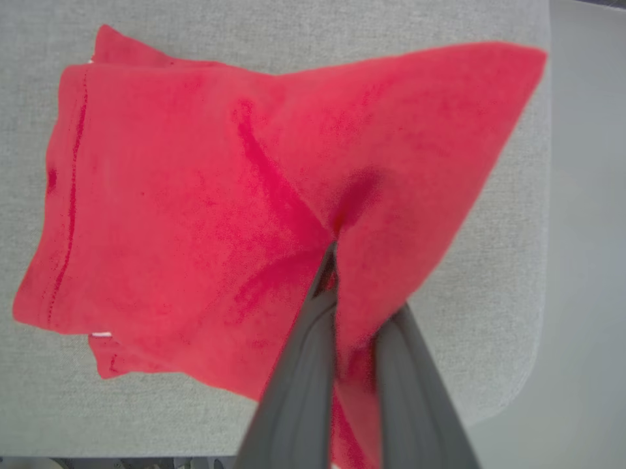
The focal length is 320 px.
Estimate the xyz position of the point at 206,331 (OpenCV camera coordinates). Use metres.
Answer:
(-0.058, 0.053, 0.181)

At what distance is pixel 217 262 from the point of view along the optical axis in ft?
0.580

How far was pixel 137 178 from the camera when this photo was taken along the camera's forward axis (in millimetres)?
180

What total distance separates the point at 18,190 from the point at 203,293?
116 mm

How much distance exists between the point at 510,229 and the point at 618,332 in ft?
2.482

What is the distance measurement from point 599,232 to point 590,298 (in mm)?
150

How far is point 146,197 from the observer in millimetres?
180

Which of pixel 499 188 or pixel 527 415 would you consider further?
pixel 527 415

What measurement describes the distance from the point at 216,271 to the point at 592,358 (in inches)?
34.59

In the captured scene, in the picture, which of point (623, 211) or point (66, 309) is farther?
point (623, 211)

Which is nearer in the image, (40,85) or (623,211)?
(40,85)

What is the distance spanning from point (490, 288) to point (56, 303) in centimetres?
26.7

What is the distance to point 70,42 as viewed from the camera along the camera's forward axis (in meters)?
0.182

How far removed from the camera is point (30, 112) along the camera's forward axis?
18.3cm

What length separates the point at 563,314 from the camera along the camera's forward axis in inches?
25.21

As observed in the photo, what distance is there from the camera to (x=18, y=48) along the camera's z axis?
181 millimetres

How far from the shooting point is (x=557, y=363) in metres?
0.654

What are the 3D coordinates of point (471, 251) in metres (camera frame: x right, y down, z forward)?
(0.108, 0.011, 0.207)

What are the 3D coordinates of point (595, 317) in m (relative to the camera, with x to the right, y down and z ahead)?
(0.634, 0.189, 0.642)

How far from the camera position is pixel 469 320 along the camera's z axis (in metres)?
0.211

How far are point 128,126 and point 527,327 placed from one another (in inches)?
11.16
